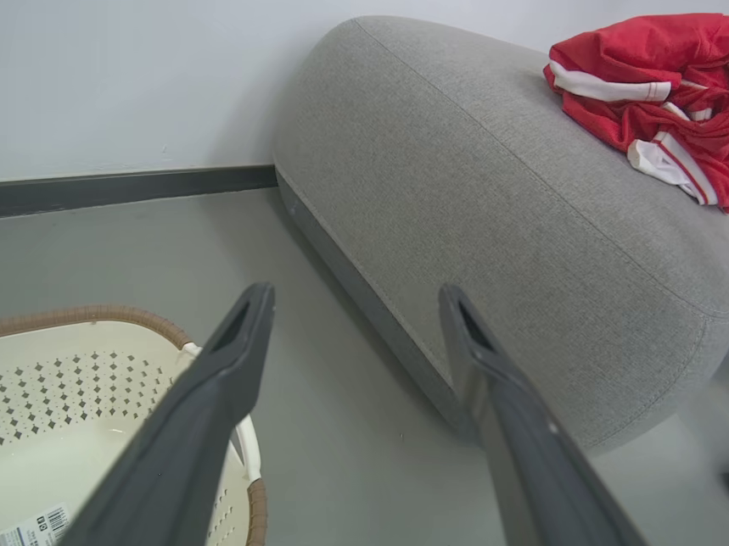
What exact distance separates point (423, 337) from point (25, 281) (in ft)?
1.405

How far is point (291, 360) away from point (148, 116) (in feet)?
1.125

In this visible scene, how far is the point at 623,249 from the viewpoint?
0.329 metres

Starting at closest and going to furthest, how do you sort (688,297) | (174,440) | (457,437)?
(174,440) < (688,297) < (457,437)

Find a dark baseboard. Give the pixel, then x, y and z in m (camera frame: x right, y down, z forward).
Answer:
(19,200), at (-0.399, -0.085, 0.451)

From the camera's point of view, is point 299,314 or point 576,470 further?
point 299,314

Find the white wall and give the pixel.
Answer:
(62,61)

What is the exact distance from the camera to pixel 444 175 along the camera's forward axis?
1.274 feet

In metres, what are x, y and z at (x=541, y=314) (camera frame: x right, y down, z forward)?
(0.151, 0.036, 0.351)

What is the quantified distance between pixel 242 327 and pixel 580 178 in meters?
0.357

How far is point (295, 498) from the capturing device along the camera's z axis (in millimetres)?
394

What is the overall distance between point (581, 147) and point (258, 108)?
41.3cm

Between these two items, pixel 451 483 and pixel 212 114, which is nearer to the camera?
pixel 451 483

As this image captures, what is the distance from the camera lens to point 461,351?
9.1 cm

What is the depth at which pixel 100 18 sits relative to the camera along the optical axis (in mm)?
381

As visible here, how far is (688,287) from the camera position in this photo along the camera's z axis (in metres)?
0.322

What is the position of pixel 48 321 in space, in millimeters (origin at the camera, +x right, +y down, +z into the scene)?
(-213, 33, 264)

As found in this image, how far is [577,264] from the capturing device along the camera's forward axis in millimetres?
334

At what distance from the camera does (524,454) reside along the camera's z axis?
0.067 m
